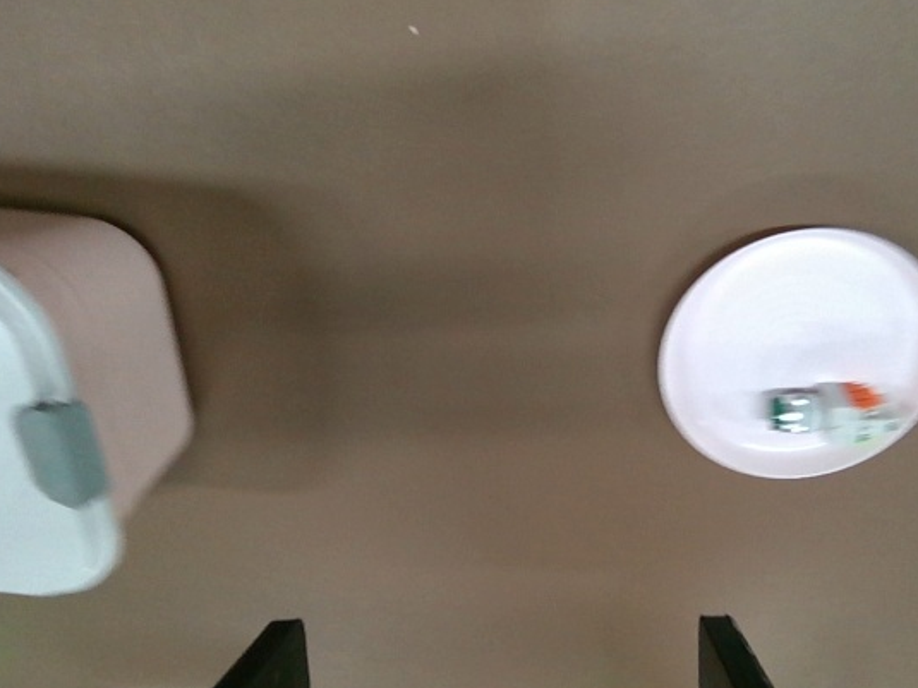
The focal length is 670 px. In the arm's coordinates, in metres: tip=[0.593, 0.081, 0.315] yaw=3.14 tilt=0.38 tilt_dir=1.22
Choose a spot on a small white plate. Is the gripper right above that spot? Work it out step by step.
Small white plate: pixel (812, 306)
Going straight down, the gripper lands at: (591, 260)
Gap right in the image ≈ 0.148 m
Gap up in the image ≈ -0.027 m
Image right, in the arm's axes = (cos(yaw), sin(yaw)) = (cos(3.14), sin(3.14)) = (-1.000, 0.002)
Image up, in the arm's axes = (-sin(yaw), cos(yaw)) = (-0.002, -1.000)
Move = gap right × image right + gap up × image up = 0.148 × (-1.000, 0.002) + (-0.027) × (-0.002, -1.000) = (-0.148, 0.027) m
Target = tip + move = (0.593, 0.081) + (-0.148, 0.027) = (0.445, 0.108) m
Length of the move = √((-0.148)² + 0.027²) = 0.150 m
Lined up (within 0.02 m)? 0.150 ≥ 0.02, so no
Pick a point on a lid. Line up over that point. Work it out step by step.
Lid: pixel (57, 531)
Going straight down, the gripper lands at: (591, 260)
Gap right in the image ≈ -0.306 m
Gap up in the image ≈ -0.125 m
Image right, in the arm's axes = (cos(yaw), sin(yaw)) = (cos(3.14), sin(3.14)) = (-1.000, 0.002)
Image up, in the arm's axes = (-sin(yaw), cos(yaw)) = (-0.002, -1.000)
Move = gap right × image right + gap up × image up = -0.306 × (-1.000, 0.002) + (-0.125) × (-0.002, -1.000) = (0.306, 0.124) m
Target = tip + move = (0.593, 0.081) + (0.306, 0.124) = (0.899, 0.205) m
Length of the move = √(0.306² + 0.124²) = 0.330 m
Lined up before moving (within 0.02 m)? 0.330 ≥ 0.02, so no
